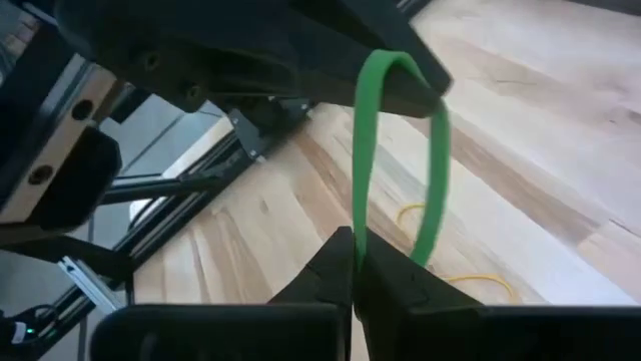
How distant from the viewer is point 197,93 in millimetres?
102

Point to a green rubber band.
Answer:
[366,150]

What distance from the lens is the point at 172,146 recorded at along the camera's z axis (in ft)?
8.694

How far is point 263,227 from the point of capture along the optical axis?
454 millimetres

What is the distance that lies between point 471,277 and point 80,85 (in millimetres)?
309

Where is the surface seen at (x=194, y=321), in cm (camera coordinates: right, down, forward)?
(-1.4, 1.5, 3.5)

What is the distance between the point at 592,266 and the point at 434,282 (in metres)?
0.270

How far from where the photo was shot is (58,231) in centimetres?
10.6

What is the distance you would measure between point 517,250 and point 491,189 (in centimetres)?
6.5

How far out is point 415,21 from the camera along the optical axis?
0.499 meters

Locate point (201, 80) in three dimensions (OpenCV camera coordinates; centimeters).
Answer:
(-3.6, -3.1, 9.8)

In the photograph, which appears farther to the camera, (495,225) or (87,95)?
(495,225)

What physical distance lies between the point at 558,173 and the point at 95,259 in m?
0.632

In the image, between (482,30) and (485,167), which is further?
(482,30)

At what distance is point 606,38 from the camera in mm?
332

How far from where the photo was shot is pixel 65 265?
483mm

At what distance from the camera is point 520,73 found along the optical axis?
36.4 cm
